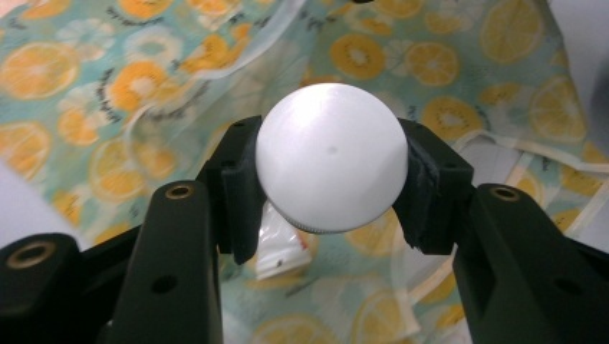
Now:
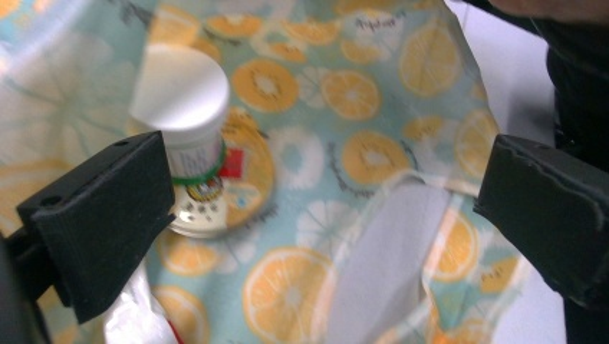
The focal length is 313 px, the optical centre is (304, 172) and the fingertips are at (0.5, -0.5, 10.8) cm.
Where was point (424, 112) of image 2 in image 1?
[501, 79]
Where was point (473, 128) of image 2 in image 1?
[549, 93]
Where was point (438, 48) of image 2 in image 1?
[521, 17]
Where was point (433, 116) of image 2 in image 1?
[509, 83]
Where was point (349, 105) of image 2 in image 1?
[430, 73]
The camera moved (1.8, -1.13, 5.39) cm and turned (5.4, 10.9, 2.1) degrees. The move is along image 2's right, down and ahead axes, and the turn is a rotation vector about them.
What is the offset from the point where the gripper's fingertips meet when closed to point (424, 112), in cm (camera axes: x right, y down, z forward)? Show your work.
Same point in image 1: (501, 79)
Lens distortion: small
With the camera's turn undone = (501, 79) rotated by (-5.4, -10.9, -2.1) degrees = (420, 112)
Parallax in x = 420 − 424 = -4 px, too small to triangulate
Depth by eye ≈ 23.0 cm
Right of the camera = (x − centre x) × depth ÷ focal length = (424 − 304) × 23.0 ÷ 313 = 8.8 cm
Down from the camera = (y − centre y) × depth ÷ focal length = (112 − 172) × 23.0 ÷ 313 = -4.4 cm
Offset = (right, down, depth) − fingertips = (8.8, -4.4, 23.0) − (0.5, -0.5, 10.8) = (8.3, -3.9, 12.2) cm
Is that point where the fingertips would close? no
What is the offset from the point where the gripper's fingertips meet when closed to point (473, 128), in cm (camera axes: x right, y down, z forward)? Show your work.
Same point in image 1: (549, 93)
Lens distortion: small, but the parallax is too slight for a reliable depth
Depth by eye ≈ 21.3 cm
Right of the camera = (x − centre x) × depth ÷ focal length = (473 − 304) × 21.3 ÷ 313 = 11.5 cm
Down from the camera = (y − centre y) × depth ÷ focal length = (128 − 172) × 21.3 ÷ 313 = -3.0 cm
Offset = (right, down, depth) − fingertips = (11.5, -3.0, 21.3) − (0.5, -0.5, 10.8) = (11.0, -2.5, 10.5) cm
Is that point where the fingertips would close? no
